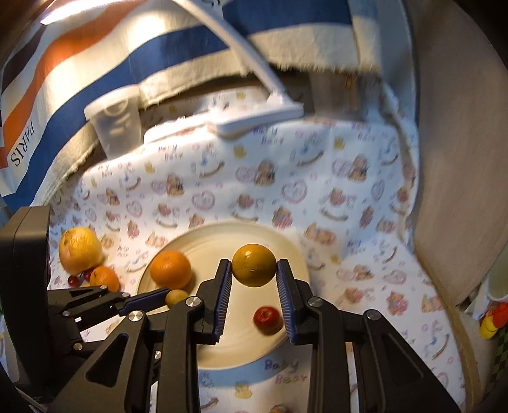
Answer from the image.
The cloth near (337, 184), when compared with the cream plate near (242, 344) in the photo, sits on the right.
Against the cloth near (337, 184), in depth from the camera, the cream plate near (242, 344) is closer.
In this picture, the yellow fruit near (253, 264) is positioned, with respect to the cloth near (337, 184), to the left.
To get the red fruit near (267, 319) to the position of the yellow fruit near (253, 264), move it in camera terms 12 millimetres left, 63 millimetres up and 44 millimetres back.
